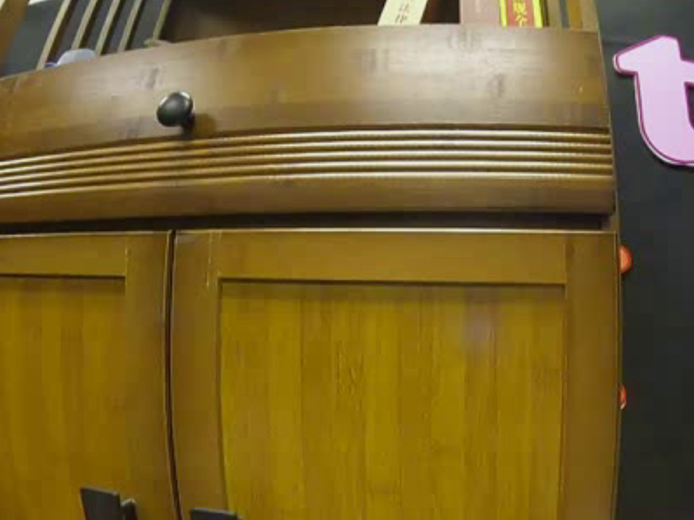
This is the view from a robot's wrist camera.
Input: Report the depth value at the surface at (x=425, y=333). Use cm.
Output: About 32.0 cm
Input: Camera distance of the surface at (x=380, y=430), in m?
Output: About 0.318 m
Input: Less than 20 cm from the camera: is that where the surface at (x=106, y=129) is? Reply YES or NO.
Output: NO
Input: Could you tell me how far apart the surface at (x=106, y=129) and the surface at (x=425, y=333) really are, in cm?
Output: About 27.9 cm
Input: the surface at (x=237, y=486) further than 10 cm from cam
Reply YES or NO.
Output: YES
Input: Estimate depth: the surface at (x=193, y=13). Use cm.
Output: About 82.4 cm
